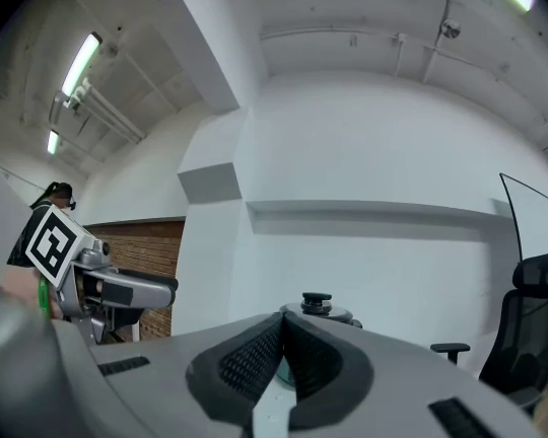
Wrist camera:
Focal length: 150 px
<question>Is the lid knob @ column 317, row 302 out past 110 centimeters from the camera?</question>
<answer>No</answer>
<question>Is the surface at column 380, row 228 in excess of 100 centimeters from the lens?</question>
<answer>No</answer>
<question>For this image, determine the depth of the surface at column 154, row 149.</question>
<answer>154.4 centimeters</answer>
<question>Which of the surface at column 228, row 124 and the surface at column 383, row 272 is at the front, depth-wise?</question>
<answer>The surface at column 383, row 272</answer>
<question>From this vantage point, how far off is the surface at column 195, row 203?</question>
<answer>92.7 centimeters</answer>
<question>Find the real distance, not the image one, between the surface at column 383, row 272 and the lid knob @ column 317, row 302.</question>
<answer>51.4 centimeters</answer>
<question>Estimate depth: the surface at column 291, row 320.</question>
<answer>9.2 centimeters</answer>
